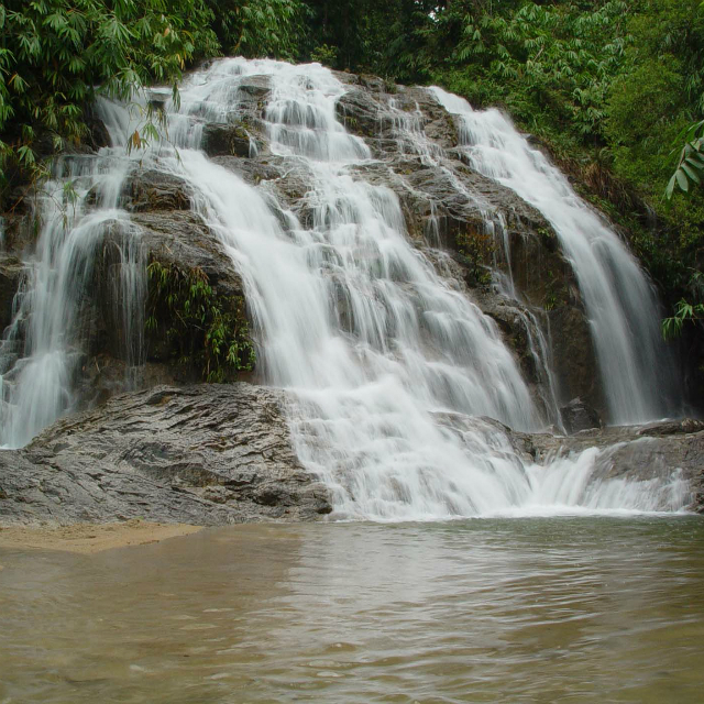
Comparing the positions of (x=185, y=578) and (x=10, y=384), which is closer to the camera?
(x=185, y=578)

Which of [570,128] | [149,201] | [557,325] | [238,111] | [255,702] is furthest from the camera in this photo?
[570,128]

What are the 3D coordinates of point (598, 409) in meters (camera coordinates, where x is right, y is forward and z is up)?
(4.47, 12.94, -1.05)

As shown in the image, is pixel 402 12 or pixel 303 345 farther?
pixel 402 12

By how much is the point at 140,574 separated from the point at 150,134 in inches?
423

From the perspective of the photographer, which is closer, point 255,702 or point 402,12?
point 255,702

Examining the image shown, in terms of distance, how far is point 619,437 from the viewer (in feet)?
29.8

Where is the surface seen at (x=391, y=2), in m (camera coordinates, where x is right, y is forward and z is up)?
(1.65, 30.22, 14.78)

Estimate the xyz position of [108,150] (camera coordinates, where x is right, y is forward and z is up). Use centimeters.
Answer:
(-454, 1332, 376)

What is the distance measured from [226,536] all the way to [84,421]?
3.19 metres

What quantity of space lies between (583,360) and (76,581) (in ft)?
36.6

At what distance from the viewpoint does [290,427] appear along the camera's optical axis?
26.0 feet

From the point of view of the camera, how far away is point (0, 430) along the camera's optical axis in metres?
8.51

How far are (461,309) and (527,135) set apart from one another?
9.14 metres

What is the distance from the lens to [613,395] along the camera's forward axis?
43.1ft

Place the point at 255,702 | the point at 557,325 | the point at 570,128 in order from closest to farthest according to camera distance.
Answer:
the point at 255,702 < the point at 557,325 < the point at 570,128

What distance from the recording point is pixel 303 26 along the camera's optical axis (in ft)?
89.8

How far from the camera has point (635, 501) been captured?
7.54 metres

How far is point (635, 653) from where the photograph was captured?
2.09 metres

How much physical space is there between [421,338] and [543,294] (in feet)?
11.3

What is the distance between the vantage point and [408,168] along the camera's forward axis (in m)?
15.0

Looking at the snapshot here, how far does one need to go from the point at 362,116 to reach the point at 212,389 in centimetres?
1094

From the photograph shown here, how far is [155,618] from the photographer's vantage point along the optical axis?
263cm
